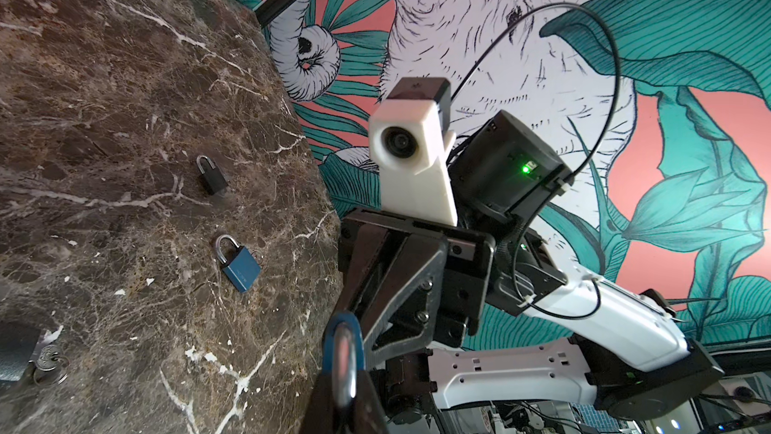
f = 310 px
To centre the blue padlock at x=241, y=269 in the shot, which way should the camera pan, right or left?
left

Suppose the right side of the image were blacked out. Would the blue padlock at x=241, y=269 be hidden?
no

